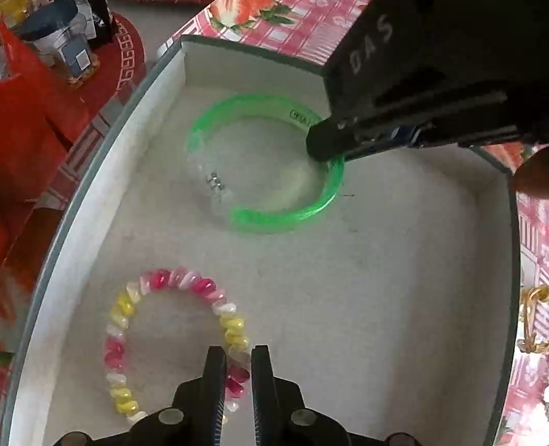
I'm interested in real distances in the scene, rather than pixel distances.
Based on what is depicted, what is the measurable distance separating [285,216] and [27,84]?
0.251 meters

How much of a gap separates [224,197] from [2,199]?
14.61 inches

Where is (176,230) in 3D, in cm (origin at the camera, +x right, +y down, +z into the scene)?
(-4.5, 0.3, 14.0)

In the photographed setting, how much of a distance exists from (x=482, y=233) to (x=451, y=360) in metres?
0.082

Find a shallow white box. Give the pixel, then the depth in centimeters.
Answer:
[180, 77], 16.2 centimeters

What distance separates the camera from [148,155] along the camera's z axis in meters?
0.153

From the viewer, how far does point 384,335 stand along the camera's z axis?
13.9cm

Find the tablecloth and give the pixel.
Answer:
(545,242)

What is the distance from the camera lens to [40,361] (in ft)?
0.310

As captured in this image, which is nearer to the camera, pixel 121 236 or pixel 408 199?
pixel 121 236

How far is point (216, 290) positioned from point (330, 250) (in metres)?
0.057

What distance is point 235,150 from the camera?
0.519 ft

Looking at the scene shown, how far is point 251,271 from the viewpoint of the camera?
13.9cm

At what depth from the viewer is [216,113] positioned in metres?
0.154

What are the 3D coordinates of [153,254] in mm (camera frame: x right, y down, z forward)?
(-54, 13, 135)

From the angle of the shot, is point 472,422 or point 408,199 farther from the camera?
point 408,199

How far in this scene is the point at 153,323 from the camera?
0.401ft

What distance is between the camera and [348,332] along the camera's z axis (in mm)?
137

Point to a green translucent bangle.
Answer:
(278,221)
